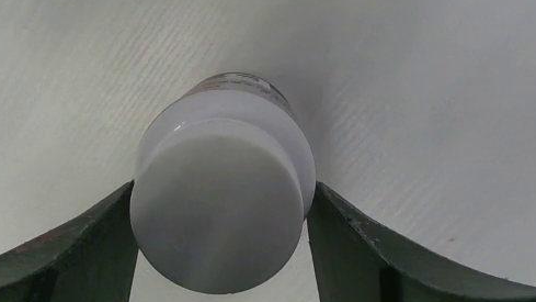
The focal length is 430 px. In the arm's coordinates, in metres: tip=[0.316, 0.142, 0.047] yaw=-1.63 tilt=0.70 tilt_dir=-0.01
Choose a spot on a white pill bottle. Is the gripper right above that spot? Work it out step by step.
White pill bottle: pixel (221, 196)
Going straight down, the gripper lands at: (224, 191)
Offset right in the picture ~ 0.002 m
Offset up in the picture ~ 0.015 m
Picture right, in the arm's axes = (cos(yaw), sin(yaw)) = (cos(-1.63), sin(-1.63)) = (-0.059, -0.998)
Picture up, in the arm's axes = (-sin(yaw), cos(yaw)) = (0.998, -0.059)
Move = offset right * picture right + offset up * picture up = 0.002 * (-0.059, -0.998) + 0.015 * (0.998, -0.059) = (0.015, -0.003) m
Goal = tip + move = (0.316, 0.142) + (0.015, -0.003) = (0.331, 0.139) m
Distance to move = sqrt(0.015**2 + (-0.003)**2) = 0.015 m
Lined up (within 0.02 m)? 0.015 < 0.02, so yes
